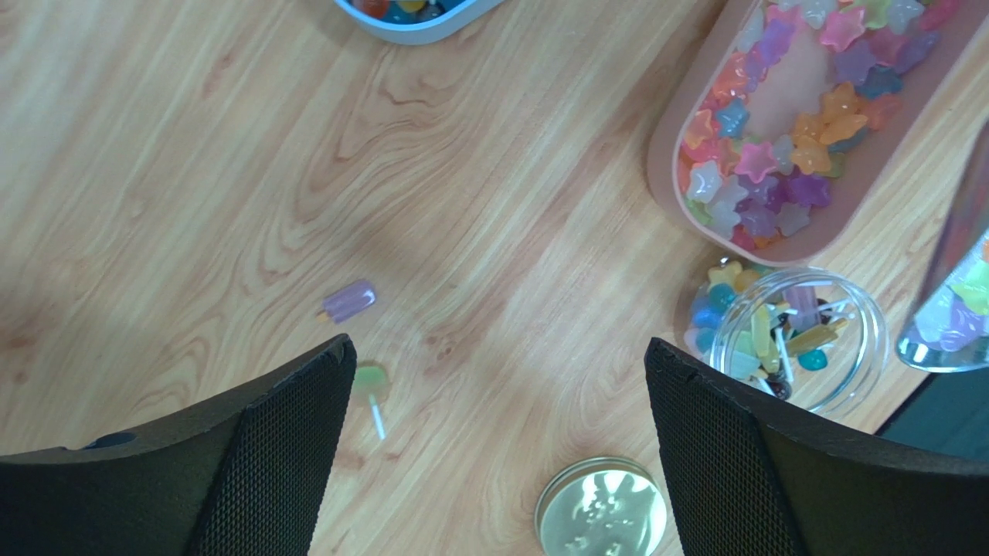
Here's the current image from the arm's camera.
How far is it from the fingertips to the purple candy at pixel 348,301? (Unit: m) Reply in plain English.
From the end effector fingertips to the purple candy at pixel 348,301 it is 0.147 m.

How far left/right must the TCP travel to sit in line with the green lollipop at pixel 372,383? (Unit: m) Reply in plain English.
I need to move sideways to line up with the green lollipop at pixel 372,383, and the move is 0.073 m left.

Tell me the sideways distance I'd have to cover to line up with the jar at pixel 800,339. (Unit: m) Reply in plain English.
The side-to-side move that centers the gripper on the jar at pixel 800,339 is 0.161 m right.

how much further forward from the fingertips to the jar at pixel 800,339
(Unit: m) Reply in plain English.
Projected onto the approach axis, the distance from the fingertips to the jar at pixel 800,339 comes to 0.068 m.

